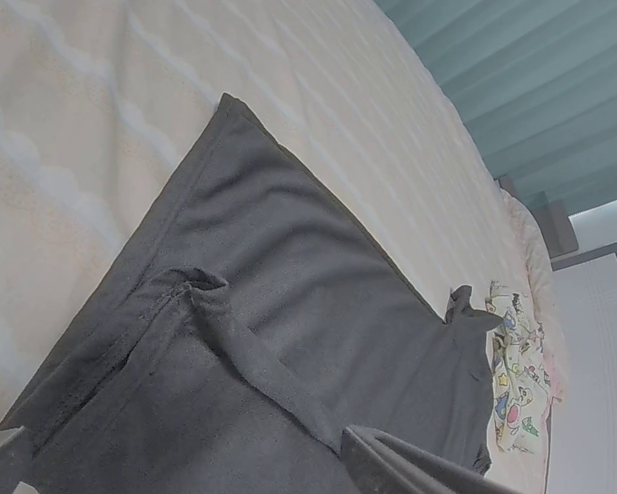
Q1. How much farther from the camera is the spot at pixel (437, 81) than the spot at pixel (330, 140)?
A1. ~1140 millimetres

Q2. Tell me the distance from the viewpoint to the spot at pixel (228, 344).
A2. ~182 millimetres

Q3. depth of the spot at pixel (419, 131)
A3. ~693 millimetres

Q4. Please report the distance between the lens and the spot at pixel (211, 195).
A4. ~210 millimetres

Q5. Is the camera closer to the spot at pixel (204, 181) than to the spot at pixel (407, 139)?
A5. yep

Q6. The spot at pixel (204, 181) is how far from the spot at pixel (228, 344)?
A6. ~102 millimetres

